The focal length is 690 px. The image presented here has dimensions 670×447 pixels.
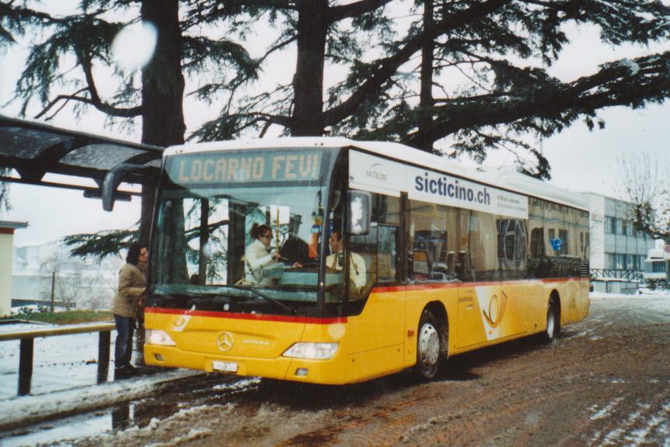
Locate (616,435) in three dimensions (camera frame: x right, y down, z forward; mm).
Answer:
(2486, 1870, 6129)

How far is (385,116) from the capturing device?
1773cm

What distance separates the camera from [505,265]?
11.2 metres

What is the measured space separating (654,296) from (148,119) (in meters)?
33.3

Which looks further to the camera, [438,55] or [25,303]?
[25,303]

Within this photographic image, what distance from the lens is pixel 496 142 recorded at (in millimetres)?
18422

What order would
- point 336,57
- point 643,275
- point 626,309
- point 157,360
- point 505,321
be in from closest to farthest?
point 157,360 < point 505,321 < point 336,57 < point 626,309 < point 643,275

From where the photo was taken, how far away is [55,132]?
8.43 m

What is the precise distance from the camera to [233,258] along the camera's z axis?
7426mm

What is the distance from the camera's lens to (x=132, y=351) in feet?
33.7

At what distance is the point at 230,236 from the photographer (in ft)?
24.6

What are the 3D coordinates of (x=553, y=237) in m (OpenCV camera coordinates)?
(4.27, 0.28, 13.59)

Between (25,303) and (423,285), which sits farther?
(25,303)

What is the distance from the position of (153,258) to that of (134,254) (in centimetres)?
173

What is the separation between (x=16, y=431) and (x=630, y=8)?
12431 mm

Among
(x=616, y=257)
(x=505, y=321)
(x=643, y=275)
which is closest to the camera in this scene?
(x=505, y=321)

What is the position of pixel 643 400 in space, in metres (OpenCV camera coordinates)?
(3.40, 1.95, 7.66)

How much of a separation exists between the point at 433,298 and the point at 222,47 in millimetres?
6714

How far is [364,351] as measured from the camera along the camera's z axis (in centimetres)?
738

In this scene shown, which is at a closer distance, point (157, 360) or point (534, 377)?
point (157, 360)

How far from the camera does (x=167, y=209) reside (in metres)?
7.86

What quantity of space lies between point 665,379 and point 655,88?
550cm

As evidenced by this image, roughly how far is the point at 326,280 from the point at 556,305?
853 centimetres
